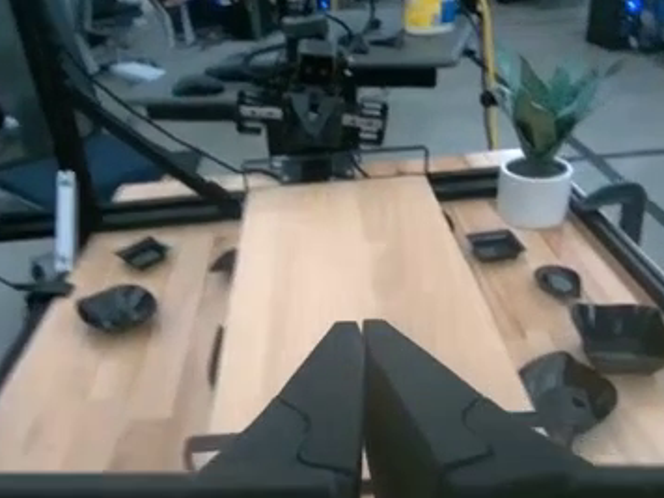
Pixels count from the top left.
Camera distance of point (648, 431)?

Approximately 528 millimeters.

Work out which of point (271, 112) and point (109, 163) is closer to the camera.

Point (271, 112).

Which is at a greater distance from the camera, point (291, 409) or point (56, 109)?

Point (56, 109).

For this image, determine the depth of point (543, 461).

Approximately 61 millimeters.

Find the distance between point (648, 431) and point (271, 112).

Approximately 509 millimeters.

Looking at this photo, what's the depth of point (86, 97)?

Approximately 834 millimeters.

